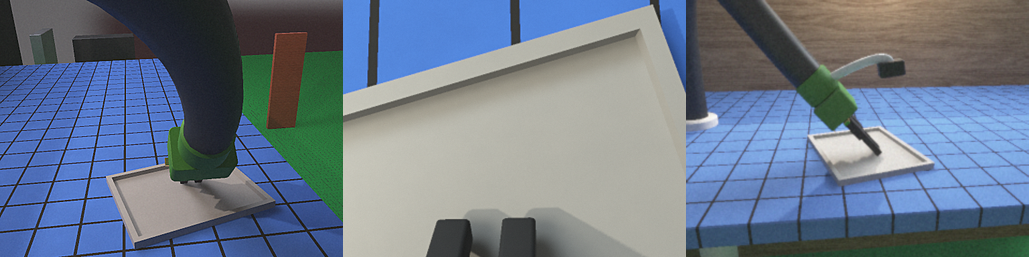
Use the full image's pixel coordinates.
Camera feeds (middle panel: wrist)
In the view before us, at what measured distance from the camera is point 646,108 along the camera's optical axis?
0.14 metres

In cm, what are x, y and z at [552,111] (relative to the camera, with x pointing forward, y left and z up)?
(14.0, -1.5, 0.6)

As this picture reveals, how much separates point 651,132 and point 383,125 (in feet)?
0.33

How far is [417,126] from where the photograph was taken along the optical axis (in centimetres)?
14.4

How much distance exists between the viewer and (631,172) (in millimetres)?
134

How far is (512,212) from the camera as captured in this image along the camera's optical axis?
13.6cm

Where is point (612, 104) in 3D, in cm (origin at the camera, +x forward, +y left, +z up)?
(13.9, -3.8, 0.9)

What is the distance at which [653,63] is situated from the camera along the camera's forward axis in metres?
0.13

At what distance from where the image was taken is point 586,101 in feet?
0.46

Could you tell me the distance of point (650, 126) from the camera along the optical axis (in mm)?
136

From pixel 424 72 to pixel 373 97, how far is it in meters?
0.02

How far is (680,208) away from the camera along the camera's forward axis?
13.1cm

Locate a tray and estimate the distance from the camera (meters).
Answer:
(486, 159), 0.140 meters
